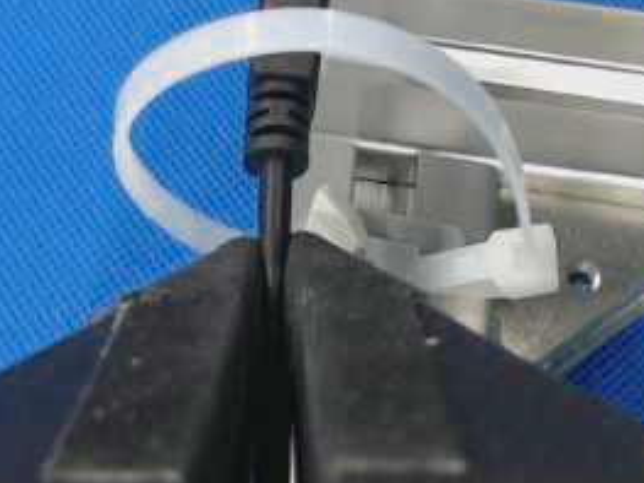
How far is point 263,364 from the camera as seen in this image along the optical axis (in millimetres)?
139

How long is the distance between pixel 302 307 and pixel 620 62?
0.090 metres

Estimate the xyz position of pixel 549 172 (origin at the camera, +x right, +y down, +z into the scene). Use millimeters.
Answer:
(28, -8, 197)

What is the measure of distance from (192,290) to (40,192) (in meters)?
0.091

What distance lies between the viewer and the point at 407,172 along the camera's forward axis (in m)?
0.198

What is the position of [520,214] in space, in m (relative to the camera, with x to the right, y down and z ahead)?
(0.022, -0.003, 0.180)

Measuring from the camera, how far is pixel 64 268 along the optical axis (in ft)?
0.709

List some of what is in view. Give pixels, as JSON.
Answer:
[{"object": "wire", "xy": [285, 126]}]

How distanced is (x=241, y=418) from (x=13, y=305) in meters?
0.091

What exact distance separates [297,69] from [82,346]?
0.129 feet

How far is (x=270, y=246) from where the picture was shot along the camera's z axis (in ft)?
0.467

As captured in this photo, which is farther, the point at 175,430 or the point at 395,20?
the point at 395,20

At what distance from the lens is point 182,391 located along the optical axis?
11.0 cm

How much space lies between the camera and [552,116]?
0.200 m

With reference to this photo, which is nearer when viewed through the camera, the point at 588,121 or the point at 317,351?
the point at 317,351

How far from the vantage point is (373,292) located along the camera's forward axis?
5.24 inches

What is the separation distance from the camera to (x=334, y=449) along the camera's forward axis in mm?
102
